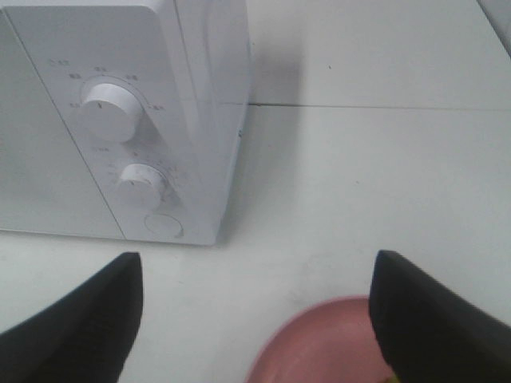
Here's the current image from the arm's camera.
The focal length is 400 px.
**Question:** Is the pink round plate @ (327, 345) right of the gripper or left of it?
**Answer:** Right.

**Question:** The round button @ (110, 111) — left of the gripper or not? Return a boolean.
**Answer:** True

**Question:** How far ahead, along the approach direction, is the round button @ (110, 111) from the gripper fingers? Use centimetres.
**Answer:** 15.9 cm.

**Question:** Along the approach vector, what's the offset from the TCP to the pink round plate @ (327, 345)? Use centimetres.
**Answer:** 16.2 cm.

